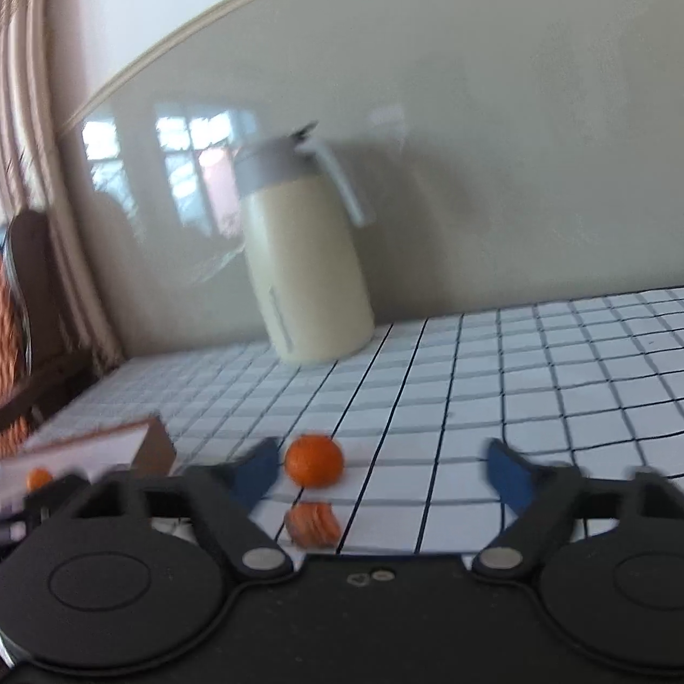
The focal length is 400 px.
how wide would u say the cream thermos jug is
124mm
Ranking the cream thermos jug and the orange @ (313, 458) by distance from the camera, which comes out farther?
the cream thermos jug
